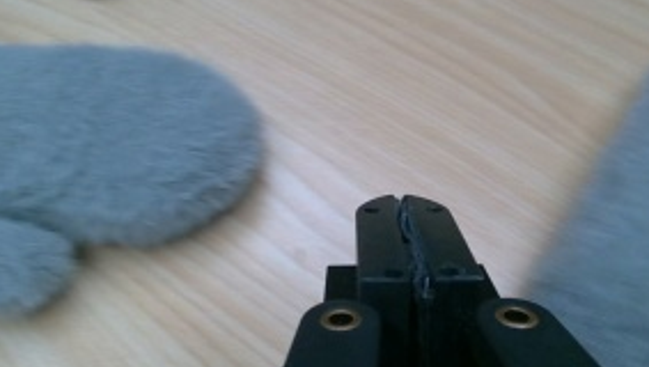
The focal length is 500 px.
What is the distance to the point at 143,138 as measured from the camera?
17.5 cm

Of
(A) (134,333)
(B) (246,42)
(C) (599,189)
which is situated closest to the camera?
(A) (134,333)

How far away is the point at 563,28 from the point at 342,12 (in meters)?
0.11

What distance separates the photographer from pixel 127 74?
18.9cm

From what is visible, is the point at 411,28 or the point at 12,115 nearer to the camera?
the point at 12,115

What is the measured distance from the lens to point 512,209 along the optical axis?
18.8 centimetres

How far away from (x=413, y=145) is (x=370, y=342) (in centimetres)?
15.0

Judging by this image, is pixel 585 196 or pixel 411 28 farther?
pixel 411 28

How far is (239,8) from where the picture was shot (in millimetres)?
259

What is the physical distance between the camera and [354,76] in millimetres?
230

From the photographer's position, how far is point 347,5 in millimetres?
261

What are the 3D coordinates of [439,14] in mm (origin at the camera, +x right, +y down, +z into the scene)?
(60, -87, 257)

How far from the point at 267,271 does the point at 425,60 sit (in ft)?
0.42

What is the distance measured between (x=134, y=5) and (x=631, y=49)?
0.823 feet

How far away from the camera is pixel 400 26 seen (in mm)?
251

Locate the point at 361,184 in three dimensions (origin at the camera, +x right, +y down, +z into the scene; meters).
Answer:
(0.015, 0.001, 0.195)

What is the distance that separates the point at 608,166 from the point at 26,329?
0.719ft

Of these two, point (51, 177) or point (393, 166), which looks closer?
point (51, 177)

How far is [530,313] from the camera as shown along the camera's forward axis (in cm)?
6.9

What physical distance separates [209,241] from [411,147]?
88 mm

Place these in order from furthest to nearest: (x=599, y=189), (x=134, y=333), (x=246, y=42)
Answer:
1. (x=246, y=42)
2. (x=599, y=189)
3. (x=134, y=333)

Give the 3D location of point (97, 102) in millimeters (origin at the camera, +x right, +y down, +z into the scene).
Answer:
(-79, -28, 181)

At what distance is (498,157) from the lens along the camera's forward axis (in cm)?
20.2
